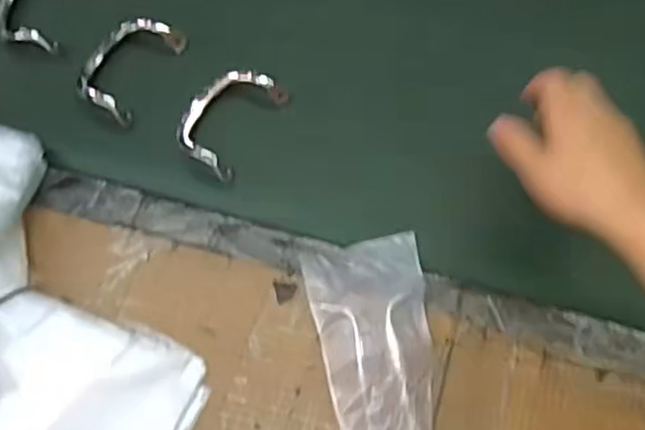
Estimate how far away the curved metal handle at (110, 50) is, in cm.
57.3
